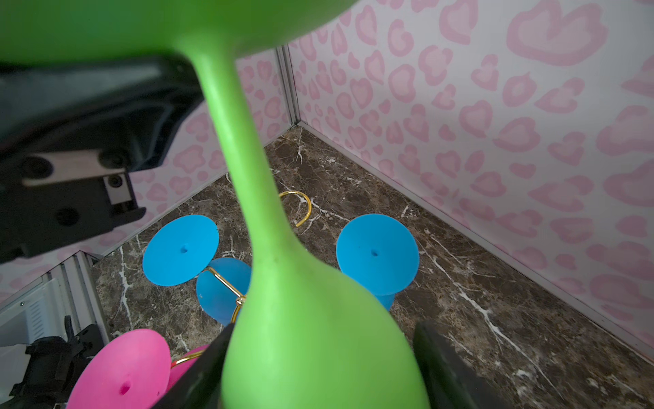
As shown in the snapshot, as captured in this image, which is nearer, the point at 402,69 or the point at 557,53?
the point at 557,53

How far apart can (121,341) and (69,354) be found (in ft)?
1.154

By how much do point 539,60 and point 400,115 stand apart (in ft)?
0.811

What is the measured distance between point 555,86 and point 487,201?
0.229 meters

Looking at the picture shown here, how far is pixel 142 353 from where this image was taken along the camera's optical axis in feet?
0.611

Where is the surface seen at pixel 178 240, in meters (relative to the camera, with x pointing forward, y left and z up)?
(0.242, 0.155, -0.035)

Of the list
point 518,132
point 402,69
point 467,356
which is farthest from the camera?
point 402,69

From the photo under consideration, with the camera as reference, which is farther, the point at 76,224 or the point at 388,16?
the point at 388,16

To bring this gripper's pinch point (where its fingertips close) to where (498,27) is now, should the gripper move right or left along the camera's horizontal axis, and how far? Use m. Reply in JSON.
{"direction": "right", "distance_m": 0.251}

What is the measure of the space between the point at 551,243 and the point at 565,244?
0.019 meters

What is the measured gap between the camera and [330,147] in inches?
29.40

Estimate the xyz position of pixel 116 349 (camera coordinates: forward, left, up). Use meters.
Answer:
(0.189, 0.173, -0.111)

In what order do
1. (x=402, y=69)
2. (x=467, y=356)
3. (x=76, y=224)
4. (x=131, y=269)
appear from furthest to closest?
(x=131, y=269), (x=402, y=69), (x=467, y=356), (x=76, y=224)

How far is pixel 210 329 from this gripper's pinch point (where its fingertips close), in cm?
48.9

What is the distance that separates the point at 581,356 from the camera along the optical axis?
0.403 meters

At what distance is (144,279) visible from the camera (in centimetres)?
54.9

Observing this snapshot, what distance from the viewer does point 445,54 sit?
398 millimetres

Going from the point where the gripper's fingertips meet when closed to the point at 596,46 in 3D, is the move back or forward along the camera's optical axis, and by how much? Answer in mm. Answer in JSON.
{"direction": "forward", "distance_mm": 182}

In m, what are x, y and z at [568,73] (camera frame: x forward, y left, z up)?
(0.305, -0.326, 0.166)

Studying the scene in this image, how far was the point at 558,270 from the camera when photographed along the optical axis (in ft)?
1.525

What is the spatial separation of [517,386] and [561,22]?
1.686 ft

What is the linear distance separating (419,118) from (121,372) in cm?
57.6

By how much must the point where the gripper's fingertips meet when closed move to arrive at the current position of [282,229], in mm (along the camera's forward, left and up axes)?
(-40, 9, 45)

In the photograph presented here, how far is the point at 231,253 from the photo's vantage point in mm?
566

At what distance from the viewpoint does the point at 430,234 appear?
0.553 metres

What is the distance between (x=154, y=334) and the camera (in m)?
0.191

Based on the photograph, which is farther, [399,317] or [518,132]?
[399,317]
